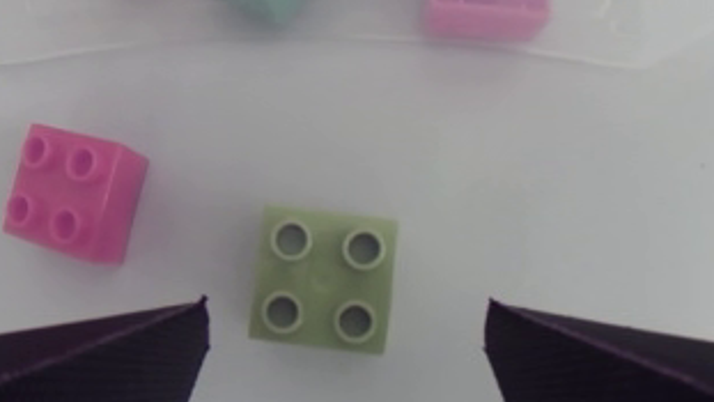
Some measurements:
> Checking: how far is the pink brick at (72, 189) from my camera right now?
Looks like 119 mm.
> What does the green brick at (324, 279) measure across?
Probably around 30 mm.
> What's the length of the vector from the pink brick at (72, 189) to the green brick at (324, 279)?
Somewhere around 68 mm.
